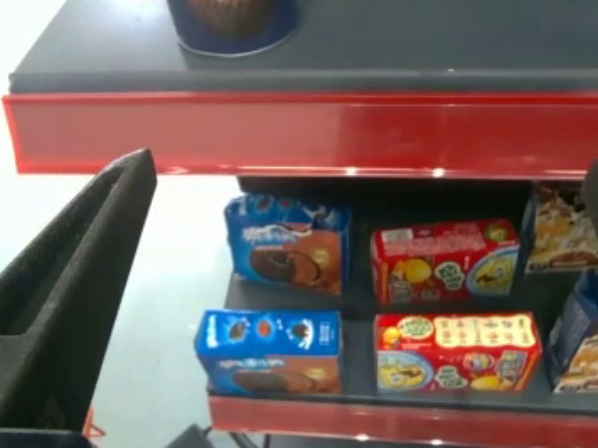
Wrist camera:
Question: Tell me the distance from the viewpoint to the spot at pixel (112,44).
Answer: 11.1 inches

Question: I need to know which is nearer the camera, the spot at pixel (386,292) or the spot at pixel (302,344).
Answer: the spot at pixel (302,344)

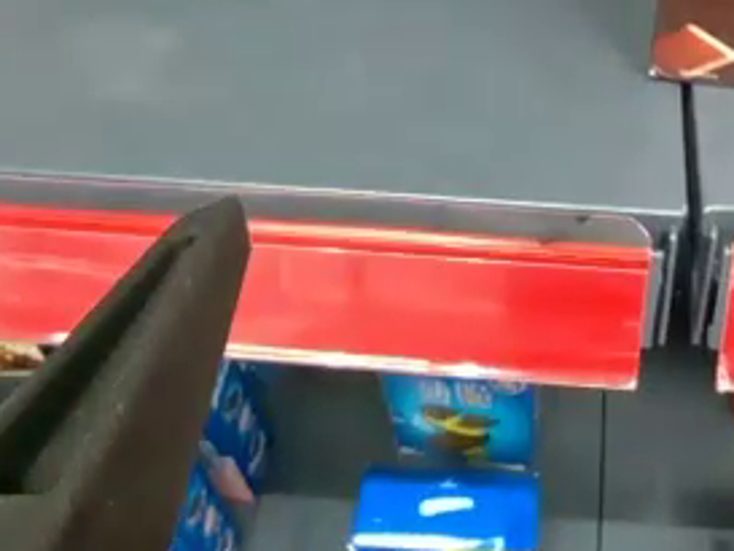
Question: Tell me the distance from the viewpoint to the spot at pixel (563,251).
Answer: 8.4 inches

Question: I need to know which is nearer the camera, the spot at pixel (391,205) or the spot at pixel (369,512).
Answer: the spot at pixel (391,205)

